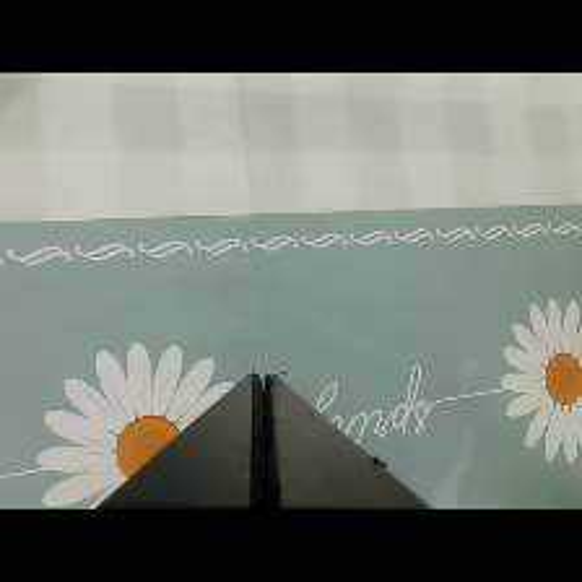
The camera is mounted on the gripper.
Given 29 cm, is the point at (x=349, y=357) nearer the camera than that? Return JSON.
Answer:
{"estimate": false}
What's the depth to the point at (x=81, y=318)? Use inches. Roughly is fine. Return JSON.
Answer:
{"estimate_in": 14}
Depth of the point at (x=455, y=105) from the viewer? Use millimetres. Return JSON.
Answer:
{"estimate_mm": 459}
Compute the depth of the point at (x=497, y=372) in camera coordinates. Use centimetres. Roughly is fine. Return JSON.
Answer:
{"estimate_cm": 45}
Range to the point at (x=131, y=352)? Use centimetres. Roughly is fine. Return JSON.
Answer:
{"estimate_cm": 35}
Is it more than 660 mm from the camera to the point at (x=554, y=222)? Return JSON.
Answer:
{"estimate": false}
